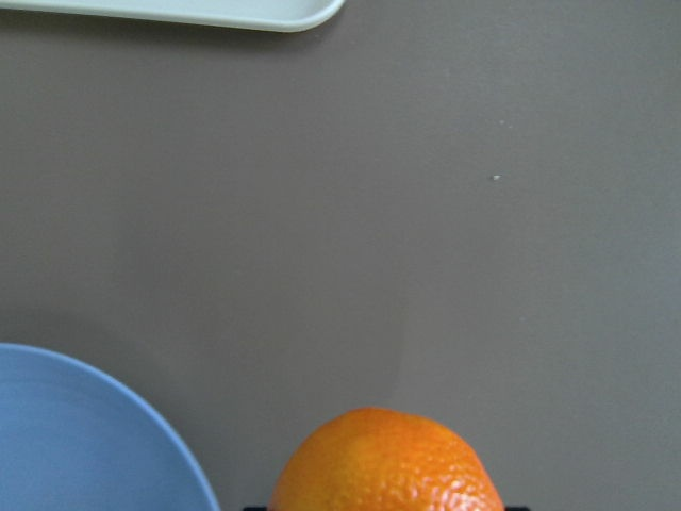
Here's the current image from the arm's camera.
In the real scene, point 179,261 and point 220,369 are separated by 5.9cm, point to point.
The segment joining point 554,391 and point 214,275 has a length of 17.9cm.
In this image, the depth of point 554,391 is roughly 24.1cm.
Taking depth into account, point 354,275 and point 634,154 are 15.4cm apart.
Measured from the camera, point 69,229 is 25.5cm away.
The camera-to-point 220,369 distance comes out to 24.7cm.
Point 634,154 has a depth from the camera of 24.8cm.
